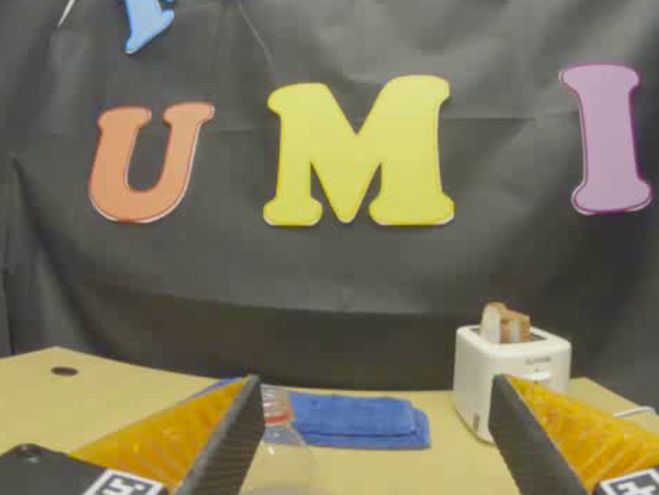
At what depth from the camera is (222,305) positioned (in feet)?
2.926

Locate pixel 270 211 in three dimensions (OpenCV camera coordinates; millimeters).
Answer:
(-117, -78, 882)

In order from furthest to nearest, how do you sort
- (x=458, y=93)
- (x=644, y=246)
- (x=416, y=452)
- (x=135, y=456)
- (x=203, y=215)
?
(x=203, y=215) > (x=458, y=93) > (x=644, y=246) > (x=416, y=452) > (x=135, y=456)

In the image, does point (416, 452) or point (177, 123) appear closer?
point (416, 452)

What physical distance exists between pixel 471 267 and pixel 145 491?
2.466ft

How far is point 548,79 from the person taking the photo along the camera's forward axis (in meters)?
0.738

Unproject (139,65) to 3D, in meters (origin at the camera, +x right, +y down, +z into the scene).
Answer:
(-0.524, -0.524, 1.033)

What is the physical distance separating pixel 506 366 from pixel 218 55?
3.123ft

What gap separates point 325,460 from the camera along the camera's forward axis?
0.560 m

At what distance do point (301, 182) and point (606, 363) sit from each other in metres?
0.726

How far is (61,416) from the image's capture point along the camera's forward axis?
585mm

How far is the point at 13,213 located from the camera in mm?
1087

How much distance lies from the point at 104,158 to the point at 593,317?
45.86 inches

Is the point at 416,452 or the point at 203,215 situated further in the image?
the point at 203,215

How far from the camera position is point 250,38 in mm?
938

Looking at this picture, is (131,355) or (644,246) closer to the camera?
(644,246)

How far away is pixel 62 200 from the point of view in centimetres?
103.9

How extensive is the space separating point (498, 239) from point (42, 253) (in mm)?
1153

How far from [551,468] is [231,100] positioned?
0.988 meters

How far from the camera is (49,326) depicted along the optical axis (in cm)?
106.4

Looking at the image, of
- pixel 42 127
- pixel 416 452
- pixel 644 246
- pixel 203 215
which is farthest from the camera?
pixel 42 127

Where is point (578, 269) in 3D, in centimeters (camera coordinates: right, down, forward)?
(44.4, 5.8, 72.4)

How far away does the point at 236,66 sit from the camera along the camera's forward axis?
94.1 cm
